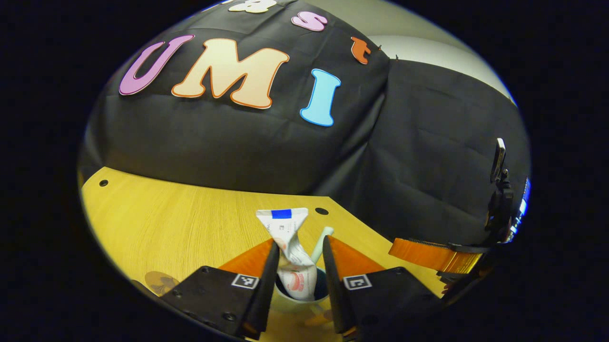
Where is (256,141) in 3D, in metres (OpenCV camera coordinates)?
(-0.168, -0.128, 0.503)

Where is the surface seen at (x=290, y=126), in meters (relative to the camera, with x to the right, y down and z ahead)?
(-0.054, -0.204, 0.545)

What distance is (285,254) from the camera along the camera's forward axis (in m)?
0.126

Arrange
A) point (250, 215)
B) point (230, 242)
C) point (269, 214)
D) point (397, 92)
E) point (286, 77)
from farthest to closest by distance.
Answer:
point (397, 92) → point (286, 77) → point (250, 215) → point (230, 242) → point (269, 214)

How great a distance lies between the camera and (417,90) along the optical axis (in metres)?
0.521

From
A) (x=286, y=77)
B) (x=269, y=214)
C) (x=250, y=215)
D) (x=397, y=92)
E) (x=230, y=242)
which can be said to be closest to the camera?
(x=269, y=214)

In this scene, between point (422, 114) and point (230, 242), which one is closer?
point (230, 242)

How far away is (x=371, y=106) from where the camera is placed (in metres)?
0.709

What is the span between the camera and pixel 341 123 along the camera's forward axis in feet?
2.125

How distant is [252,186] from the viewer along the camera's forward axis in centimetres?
55.7

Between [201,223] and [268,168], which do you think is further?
[268,168]

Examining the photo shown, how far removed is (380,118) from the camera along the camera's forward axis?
2.422ft

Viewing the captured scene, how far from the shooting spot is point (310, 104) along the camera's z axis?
547 millimetres

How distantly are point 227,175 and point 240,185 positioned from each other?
6.5cm

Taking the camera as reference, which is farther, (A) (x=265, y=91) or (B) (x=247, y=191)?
(B) (x=247, y=191)

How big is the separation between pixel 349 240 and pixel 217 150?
0.517 meters

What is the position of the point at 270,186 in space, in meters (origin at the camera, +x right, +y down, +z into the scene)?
(-0.137, 0.060, 0.597)

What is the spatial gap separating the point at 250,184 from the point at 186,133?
0.316 meters

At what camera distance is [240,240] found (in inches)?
10.70

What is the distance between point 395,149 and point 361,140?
195 mm

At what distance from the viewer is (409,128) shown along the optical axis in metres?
0.586

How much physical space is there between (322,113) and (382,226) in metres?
0.669

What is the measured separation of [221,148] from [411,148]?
78.8cm
